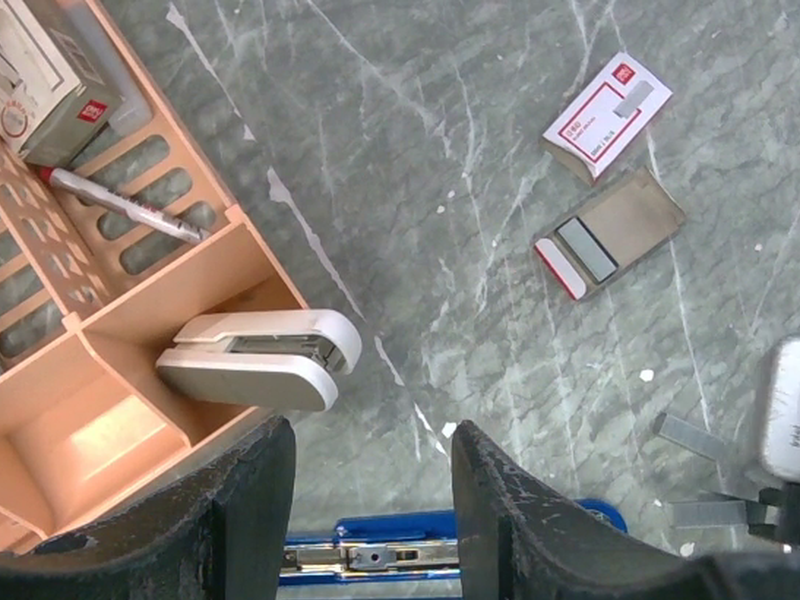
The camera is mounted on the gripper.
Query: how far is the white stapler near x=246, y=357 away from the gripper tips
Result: I'd put it at 14.1cm.
